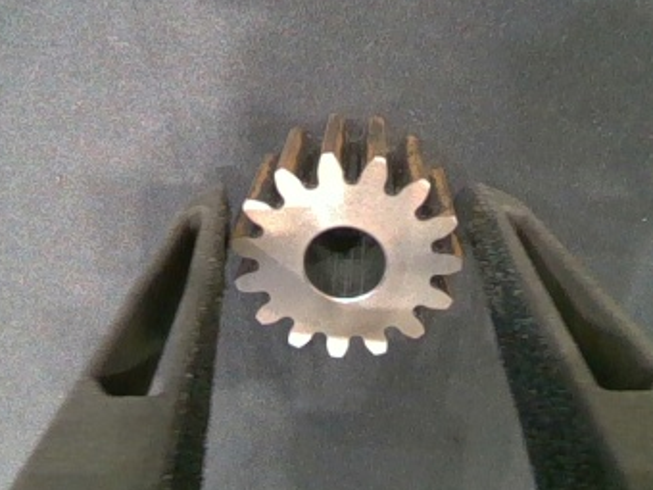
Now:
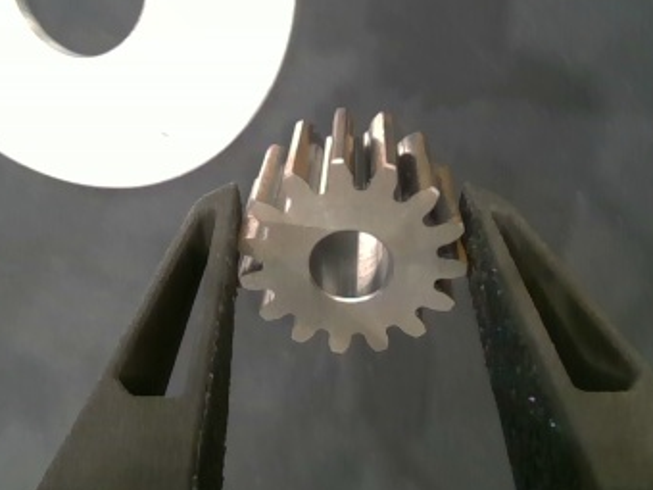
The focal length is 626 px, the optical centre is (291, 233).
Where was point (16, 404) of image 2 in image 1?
out of view
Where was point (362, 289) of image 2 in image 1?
moved
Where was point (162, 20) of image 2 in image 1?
out of view
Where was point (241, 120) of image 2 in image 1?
out of view
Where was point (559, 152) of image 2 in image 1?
[356, 47]
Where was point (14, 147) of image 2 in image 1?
out of view
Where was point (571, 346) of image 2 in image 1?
on the gripper
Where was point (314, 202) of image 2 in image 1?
moved
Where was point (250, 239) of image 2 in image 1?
moved
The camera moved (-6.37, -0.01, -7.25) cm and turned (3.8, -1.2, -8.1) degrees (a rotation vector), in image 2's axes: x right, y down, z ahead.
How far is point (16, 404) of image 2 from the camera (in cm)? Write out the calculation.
Same point in image 1: out of view, so can't triangulate
Depth by eye: about 27.5 cm
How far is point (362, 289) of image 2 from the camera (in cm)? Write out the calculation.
Same point in image 1: it moved, so can't triangulate
Depth by eye: about 11.8 cm
